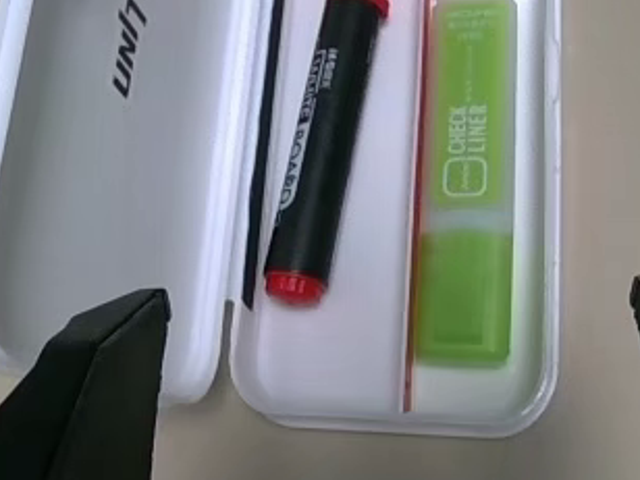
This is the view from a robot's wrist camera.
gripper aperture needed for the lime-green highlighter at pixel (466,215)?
2.4 cm

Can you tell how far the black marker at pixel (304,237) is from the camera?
22.1 cm

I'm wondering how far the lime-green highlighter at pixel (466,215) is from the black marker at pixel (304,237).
4.4 cm

